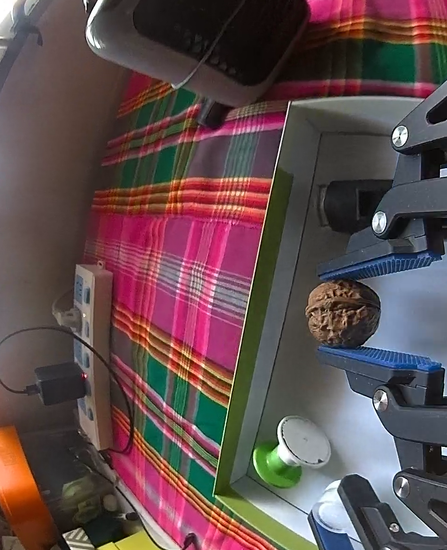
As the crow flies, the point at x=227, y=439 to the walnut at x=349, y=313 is 11 cm.
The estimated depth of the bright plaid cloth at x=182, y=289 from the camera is 23 cm.
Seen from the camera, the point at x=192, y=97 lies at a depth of 24 cm.
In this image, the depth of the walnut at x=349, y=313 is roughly 10 cm.
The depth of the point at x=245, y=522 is 18 cm.
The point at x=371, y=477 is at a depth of 12 cm.
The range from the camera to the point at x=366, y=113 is 11 cm.
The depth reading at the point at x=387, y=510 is 8 cm.
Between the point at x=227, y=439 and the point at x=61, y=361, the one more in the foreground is the point at x=227, y=439.
